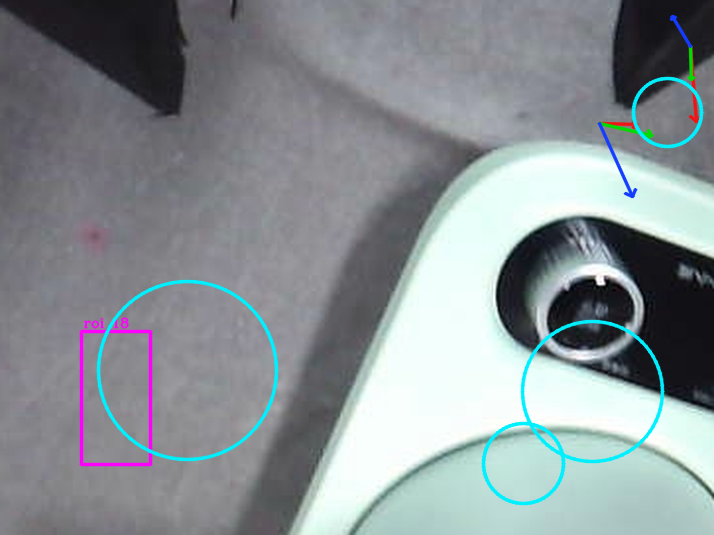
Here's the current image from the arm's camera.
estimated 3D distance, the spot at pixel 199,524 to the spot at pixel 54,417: 77 millimeters
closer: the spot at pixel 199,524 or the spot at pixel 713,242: the spot at pixel 713,242
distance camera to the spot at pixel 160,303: 345 millimeters
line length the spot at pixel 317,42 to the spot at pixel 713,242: 146 millimeters
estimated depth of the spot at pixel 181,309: 346 millimeters
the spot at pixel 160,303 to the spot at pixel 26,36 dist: 105 millimeters
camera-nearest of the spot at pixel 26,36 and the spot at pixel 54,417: the spot at pixel 26,36
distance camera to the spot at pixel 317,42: 305 millimeters
